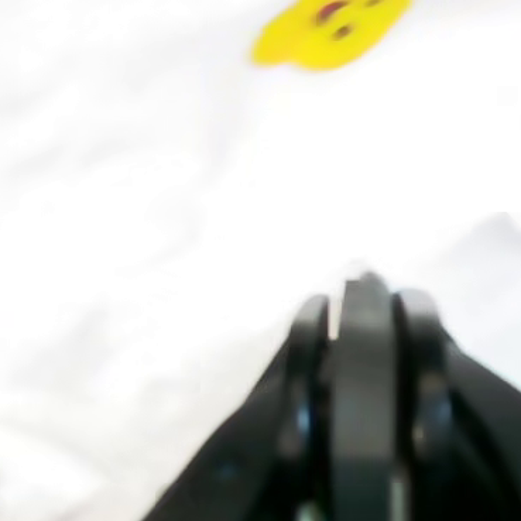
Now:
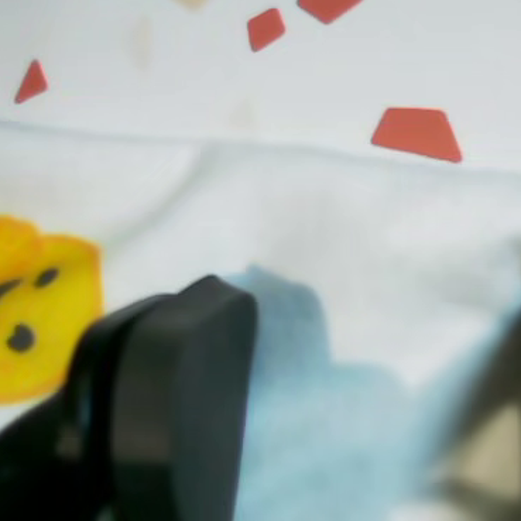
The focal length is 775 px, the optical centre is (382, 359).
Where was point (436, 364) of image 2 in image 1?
out of view
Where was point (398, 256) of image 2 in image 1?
out of view
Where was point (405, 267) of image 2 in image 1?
out of view
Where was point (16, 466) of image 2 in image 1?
on the gripper
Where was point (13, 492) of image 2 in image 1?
on the gripper
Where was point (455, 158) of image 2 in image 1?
out of view
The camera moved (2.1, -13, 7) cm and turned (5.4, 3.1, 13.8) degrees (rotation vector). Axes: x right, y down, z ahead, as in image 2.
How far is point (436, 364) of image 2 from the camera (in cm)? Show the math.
Match in image 1: out of view, so can't triangulate
Depth by eye: about 10.9 cm
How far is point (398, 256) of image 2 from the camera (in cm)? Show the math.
Match in image 1: out of view, so can't triangulate
Depth by eye: about 11.0 cm
